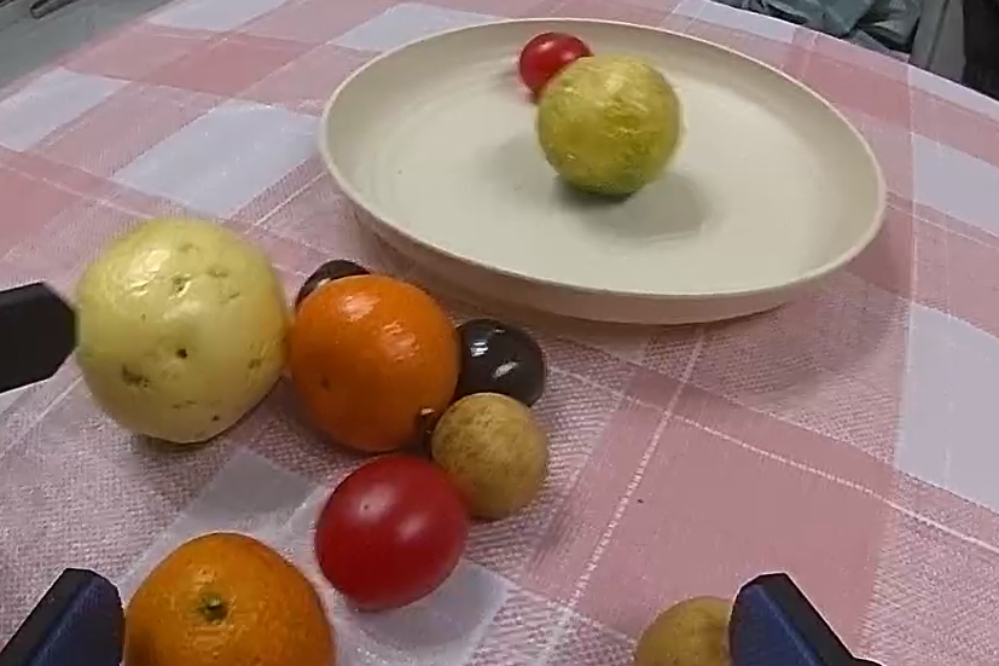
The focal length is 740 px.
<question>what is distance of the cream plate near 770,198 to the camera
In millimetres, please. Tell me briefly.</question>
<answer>Relative to the camera, the cream plate near 770,198 sits at a depth of 243mm.</answer>
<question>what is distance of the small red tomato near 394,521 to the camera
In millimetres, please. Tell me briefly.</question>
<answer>Relative to the camera, the small red tomato near 394,521 sits at a depth of 136mm.</answer>
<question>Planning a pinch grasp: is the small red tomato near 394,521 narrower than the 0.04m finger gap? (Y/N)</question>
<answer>Y</answer>
